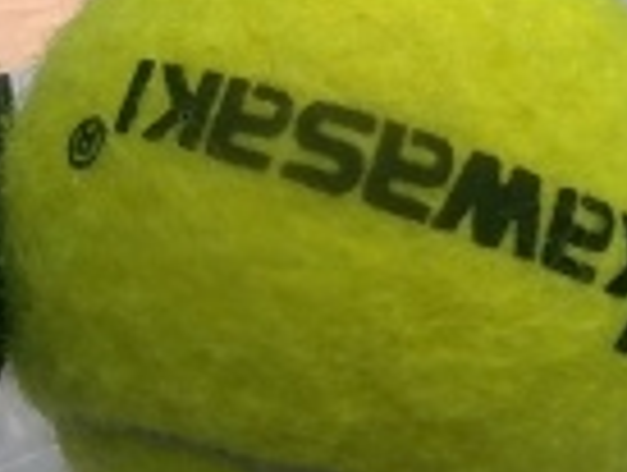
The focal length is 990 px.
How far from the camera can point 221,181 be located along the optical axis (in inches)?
3.08

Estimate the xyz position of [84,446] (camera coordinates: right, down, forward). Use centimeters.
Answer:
(-2.1, 1.9, 8.9)

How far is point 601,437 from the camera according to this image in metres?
0.084

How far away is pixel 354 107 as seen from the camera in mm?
77

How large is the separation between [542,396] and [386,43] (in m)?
0.031

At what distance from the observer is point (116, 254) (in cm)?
8.2

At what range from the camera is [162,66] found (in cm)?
8.1

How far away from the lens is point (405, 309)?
0.077 metres

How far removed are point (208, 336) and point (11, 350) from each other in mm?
27

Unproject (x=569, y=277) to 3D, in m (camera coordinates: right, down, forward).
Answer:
(0.020, 0.003, 0.080)

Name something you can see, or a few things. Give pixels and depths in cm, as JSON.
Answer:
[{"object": "ball", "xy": [368, 236], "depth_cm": 7.7}]

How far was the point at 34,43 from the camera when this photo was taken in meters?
0.412

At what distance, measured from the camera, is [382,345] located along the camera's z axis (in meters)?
0.078
